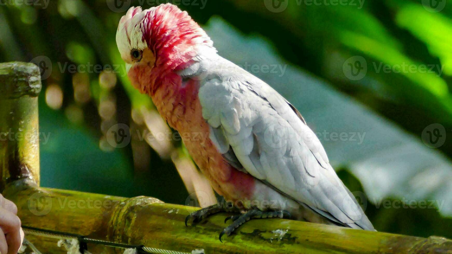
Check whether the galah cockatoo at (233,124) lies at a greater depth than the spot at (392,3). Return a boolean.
false
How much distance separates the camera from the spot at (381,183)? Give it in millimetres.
774mm
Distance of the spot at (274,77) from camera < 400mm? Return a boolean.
false
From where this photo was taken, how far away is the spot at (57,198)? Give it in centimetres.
58.6cm
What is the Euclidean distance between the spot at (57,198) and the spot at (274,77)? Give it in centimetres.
35.9cm
